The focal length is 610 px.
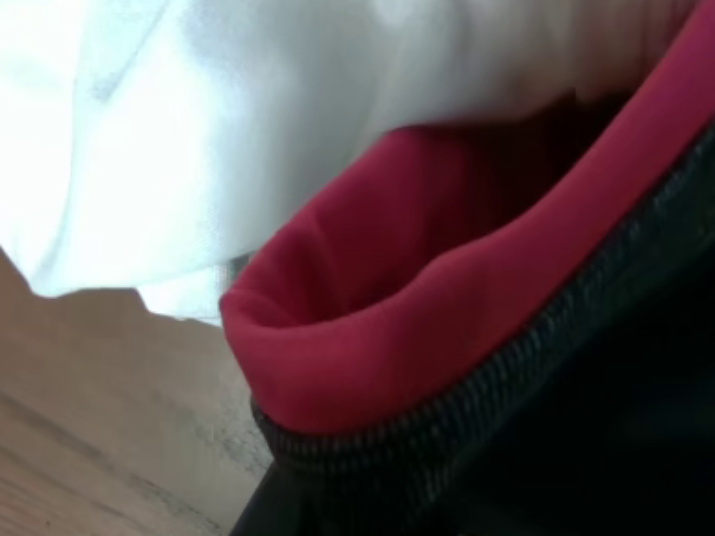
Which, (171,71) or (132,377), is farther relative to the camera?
(132,377)

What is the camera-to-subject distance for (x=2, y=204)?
0.125m

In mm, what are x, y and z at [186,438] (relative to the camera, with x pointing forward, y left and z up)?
(215, 61, -61)

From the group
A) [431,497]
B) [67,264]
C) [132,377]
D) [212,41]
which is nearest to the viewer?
[431,497]

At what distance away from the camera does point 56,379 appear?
21.6 cm

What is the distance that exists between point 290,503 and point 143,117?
0.069 meters

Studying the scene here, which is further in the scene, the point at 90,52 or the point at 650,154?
the point at 90,52

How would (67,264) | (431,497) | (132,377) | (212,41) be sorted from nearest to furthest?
(431,497), (212,41), (67,264), (132,377)

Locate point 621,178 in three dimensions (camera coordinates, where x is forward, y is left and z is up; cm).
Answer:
(8.1, -3.5, 1.2)

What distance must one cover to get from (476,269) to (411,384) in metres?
0.018

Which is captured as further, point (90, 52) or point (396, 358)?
point (90, 52)

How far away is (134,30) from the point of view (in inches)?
4.03

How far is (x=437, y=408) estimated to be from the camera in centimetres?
7.3

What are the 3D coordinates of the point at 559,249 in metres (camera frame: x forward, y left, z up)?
(0.081, -0.027, 0.003)

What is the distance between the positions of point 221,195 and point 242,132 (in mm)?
12

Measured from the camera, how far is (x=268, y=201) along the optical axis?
105mm

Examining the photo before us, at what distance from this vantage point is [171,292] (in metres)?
0.119

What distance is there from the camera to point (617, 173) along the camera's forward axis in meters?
0.081

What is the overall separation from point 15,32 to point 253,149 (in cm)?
5.3

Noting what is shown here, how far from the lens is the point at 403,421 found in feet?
0.237

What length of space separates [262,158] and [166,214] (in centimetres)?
2.1

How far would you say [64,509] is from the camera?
228mm
